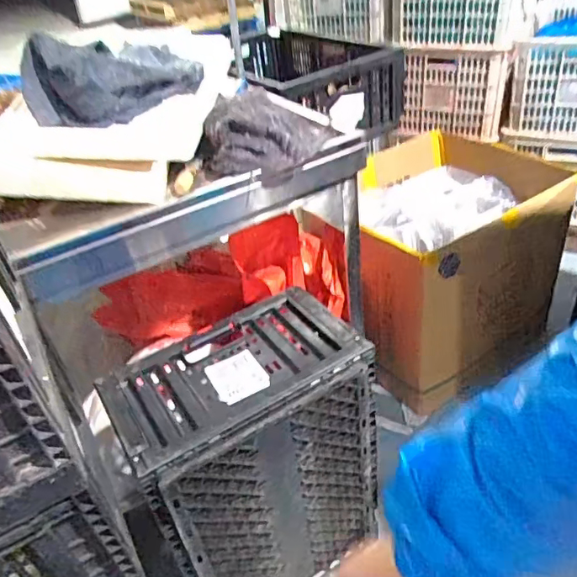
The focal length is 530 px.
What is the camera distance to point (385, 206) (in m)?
1.31

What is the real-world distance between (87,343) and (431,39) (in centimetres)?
131.4

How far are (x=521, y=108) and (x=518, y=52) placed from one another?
0.18 meters

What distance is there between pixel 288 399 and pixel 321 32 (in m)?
1.32

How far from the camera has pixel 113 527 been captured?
0.52m

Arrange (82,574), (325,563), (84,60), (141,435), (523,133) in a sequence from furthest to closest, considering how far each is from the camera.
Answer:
(523,133) → (325,563) → (84,60) → (141,435) → (82,574)

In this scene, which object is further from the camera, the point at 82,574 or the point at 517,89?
the point at 517,89

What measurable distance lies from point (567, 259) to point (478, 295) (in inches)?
26.76

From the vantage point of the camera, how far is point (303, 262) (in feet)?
4.16

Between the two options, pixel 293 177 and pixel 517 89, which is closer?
pixel 293 177

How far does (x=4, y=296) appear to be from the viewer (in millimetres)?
608

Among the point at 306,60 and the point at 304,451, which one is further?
the point at 306,60

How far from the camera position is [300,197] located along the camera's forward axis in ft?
3.08

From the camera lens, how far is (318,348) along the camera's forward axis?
0.84 metres

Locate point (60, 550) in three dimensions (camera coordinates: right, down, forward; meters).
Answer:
(-0.222, 0.256, 0.519)

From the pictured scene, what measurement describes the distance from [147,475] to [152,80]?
0.65m

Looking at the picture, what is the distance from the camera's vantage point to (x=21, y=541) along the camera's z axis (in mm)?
475

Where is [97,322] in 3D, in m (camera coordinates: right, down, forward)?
(-0.422, 0.076, 1.179)

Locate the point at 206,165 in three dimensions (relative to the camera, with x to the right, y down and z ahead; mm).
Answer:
(-140, -210, 908)

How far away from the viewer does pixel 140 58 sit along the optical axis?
0.94 m

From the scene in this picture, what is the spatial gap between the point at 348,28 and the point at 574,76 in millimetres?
685

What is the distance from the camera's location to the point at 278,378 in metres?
0.81

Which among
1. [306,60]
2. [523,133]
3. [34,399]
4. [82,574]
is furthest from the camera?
[523,133]
